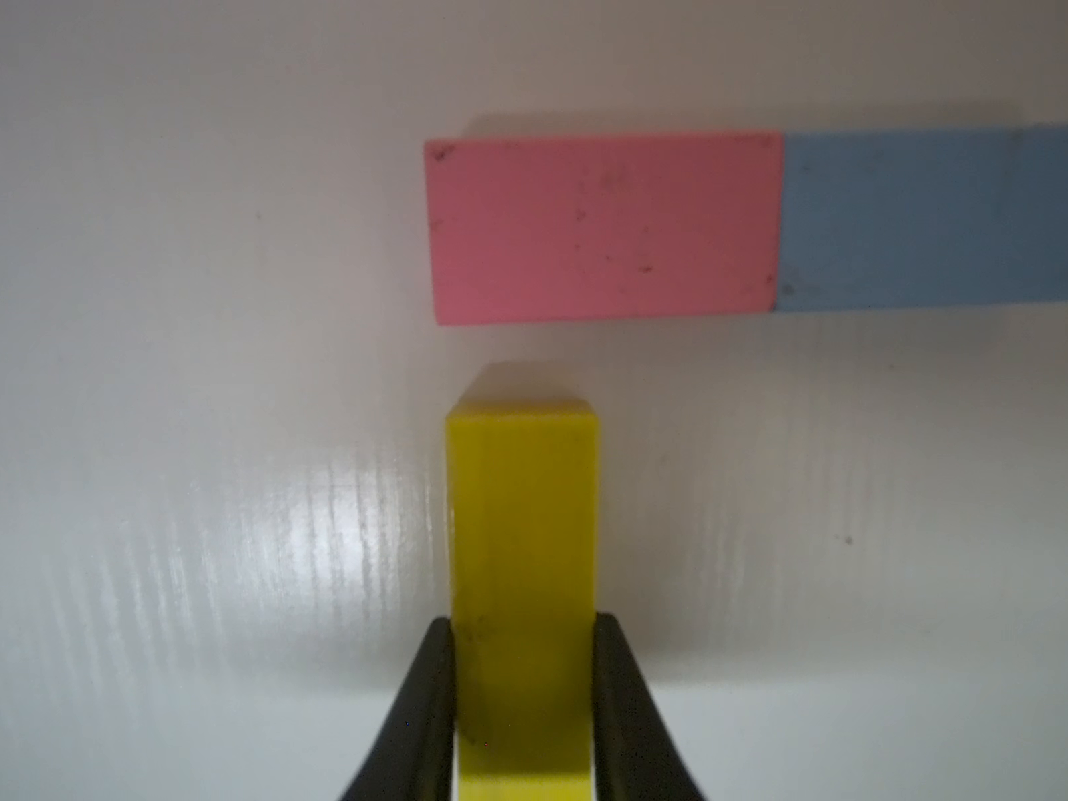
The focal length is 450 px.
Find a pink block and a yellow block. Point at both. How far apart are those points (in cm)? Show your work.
Pink block: at (632, 226), depth ~ 7.9 cm
Yellow block: at (520, 448), depth ~ 7.9 cm
Difference in the image plane ~ 4.2 cm
Depth difference = 7.9 - 7.9 = 0.0 cm
Straight-line distance = sqrt(difference in the image plane**2 + depth difference**2) = sqrt(4.2**2 + 0.0**2) = 4.2 cm
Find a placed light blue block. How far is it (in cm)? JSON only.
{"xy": [921, 218], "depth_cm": 8.1}
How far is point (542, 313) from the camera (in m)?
0.080
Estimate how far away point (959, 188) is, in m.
0.081
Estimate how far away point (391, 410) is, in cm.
9.4
